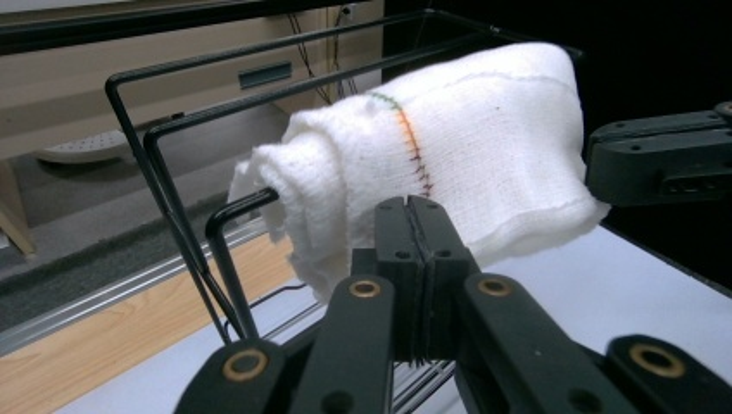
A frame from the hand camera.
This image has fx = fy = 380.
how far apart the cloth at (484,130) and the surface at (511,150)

Approx. 0.013 meters.

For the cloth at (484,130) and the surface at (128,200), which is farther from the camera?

The surface at (128,200).

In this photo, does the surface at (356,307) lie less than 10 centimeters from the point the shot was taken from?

Yep.

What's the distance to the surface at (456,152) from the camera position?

Approx. 0.121 meters.

